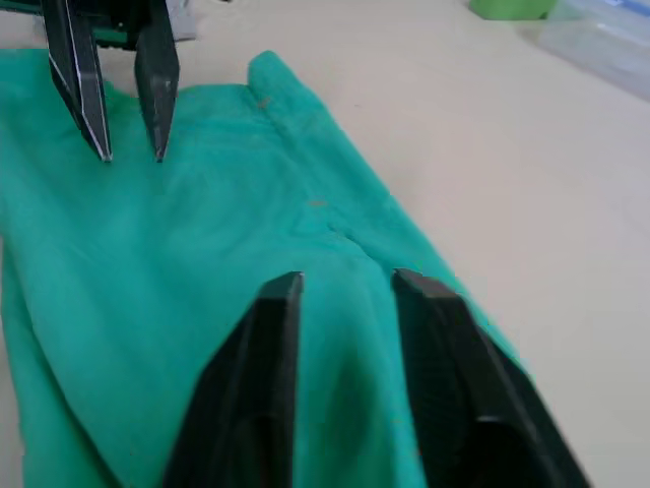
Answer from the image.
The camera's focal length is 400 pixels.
**Question:** Depth estimate for the point at (222, 224), please.
(A) 3.8cm
(B) 6.3cm
(C) 16.6cm
(D) 10.2cm
**Answer:** (C)

**Question:** please estimate depth for the point at (73, 63)
(A) 6.8cm
(B) 14.7cm
(C) 31.6cm
(D) 68.2cm
**Answer:** (B)

**Question:** What distance is the point at (332, 160) from the camera at?
(A) 20.4cm
(B) 31.5cm
**Answer:** (A)

**Question:** Which is farther from the spot the photo was taken from, the point at (87, 443) or the point at (387, 225)?
(A) the point at (387, 225)
(B) the point at (87, 443)
**Answer:** (A)

**Question:** What distance is the point at (384, 222) from the camera at?
(A) 30.2cm
(B) 17.6cm
(C) 52.0cm
(D) 10.2cm
**Answer:** (B)

**Question:** I'm wondering how far the point at (332, 160) is from the point at (87, 443).
(A) 7.3cm
(B) 15.4cm
(C) 32.1cm
**Answer:** (B)

